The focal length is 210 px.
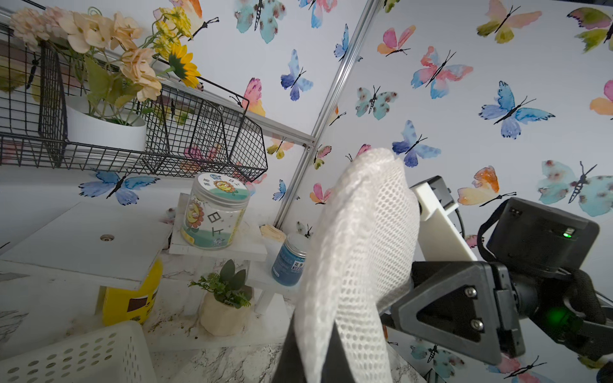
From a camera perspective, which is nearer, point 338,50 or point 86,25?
point 86,25

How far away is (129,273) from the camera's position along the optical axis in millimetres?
313

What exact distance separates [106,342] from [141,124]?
30.8 cm

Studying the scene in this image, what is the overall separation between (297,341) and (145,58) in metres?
0.34

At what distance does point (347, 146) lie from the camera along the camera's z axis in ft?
2.63

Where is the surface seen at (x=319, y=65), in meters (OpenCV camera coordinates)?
(0.034, -0.403, 0.712)

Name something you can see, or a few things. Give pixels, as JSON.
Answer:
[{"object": "laundry bag", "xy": [359, 248]}]

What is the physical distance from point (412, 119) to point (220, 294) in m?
0.69

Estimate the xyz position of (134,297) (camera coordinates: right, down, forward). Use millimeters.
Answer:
(-290, 159, 354)

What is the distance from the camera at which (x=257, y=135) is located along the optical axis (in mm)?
646

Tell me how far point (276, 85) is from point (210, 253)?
500 millimetres

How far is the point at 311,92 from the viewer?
74.5 cm

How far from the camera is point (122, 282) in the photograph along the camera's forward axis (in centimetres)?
30.1

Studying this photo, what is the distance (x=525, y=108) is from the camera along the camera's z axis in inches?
21.04

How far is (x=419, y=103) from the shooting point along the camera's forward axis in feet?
2.19

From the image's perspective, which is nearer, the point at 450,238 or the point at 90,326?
the point at 450,238

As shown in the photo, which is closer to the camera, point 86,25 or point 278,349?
point 86,25

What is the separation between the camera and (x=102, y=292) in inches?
14.50
